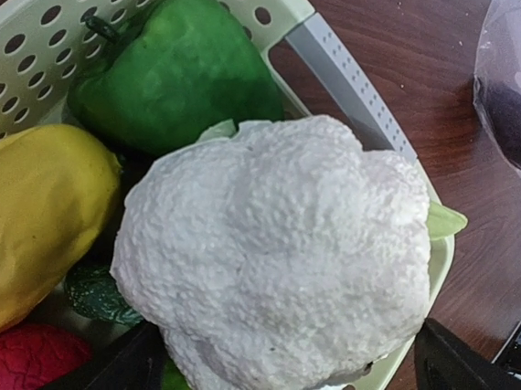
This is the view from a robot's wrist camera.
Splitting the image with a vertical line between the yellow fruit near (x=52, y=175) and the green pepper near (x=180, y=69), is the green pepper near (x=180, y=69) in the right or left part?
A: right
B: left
A
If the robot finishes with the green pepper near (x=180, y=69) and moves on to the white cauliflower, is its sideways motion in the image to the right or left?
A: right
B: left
A
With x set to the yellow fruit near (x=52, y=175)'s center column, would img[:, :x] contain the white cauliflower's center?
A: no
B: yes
A
